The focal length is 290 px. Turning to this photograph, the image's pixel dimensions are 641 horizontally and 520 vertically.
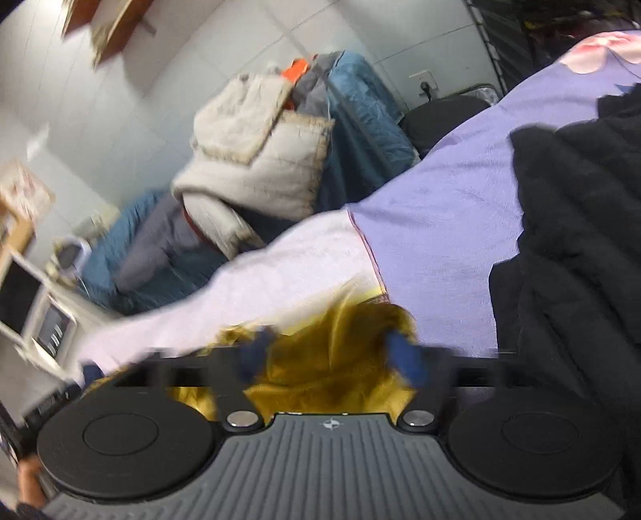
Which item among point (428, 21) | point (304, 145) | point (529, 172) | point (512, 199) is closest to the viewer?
point (529, 172)

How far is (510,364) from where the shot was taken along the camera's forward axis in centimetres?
7.5

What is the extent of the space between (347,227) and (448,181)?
0.409ft

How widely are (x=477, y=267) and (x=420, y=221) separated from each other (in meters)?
0.082

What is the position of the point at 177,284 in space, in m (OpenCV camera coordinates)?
(-0.573, 0.101, 1.023)

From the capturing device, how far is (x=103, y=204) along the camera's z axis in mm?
1886

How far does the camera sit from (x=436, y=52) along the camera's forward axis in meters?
0.828

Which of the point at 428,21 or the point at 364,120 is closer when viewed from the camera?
the point at 364,120

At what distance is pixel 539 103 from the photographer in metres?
0.213

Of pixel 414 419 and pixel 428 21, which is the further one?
pixel 428 21

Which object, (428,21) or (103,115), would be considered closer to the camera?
(428,21)

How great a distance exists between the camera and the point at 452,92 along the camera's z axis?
0.945m

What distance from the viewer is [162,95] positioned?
1147mm

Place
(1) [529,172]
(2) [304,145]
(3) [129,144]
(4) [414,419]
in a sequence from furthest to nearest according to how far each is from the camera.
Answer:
(3) [129,144] → (2) [304,145] → (1) [529,172] → (4) [414,419]

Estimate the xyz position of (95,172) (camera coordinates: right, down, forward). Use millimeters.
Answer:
(-1752, -637, 1653)

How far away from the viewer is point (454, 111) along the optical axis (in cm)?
74.8

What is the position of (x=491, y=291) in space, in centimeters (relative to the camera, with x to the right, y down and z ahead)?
(9.2, 1.9, 15.2)

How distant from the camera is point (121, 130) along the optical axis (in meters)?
1.339

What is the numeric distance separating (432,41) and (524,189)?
1048 mm

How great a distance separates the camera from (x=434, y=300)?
222 millimetres

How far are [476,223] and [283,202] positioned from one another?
0.414m

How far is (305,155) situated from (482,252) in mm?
410

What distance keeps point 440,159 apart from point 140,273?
121.9cm
